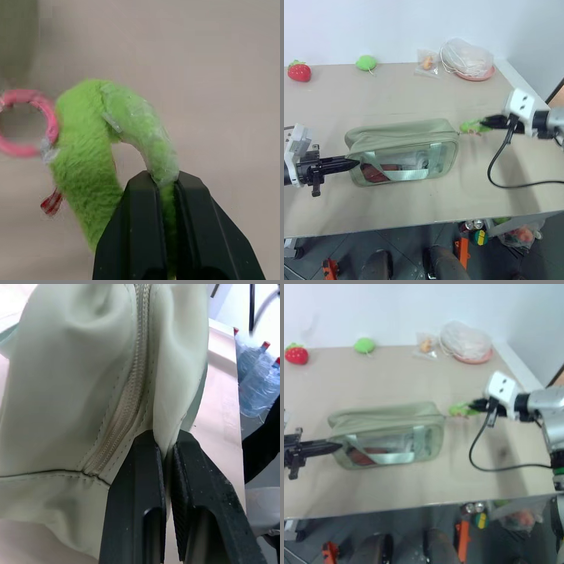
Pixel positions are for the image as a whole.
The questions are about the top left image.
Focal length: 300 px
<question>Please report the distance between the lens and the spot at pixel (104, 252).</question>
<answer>6.3 cm</answer>
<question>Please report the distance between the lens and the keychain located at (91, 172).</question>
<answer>9.3 cm</answer>
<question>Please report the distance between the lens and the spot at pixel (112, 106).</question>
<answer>10.1 cm</answer>
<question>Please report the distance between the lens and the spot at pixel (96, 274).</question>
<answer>5.9 cm</answer>
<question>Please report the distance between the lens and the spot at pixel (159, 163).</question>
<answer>8.5 cm</answer>
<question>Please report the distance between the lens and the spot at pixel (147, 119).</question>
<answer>9.4 cm</answer>
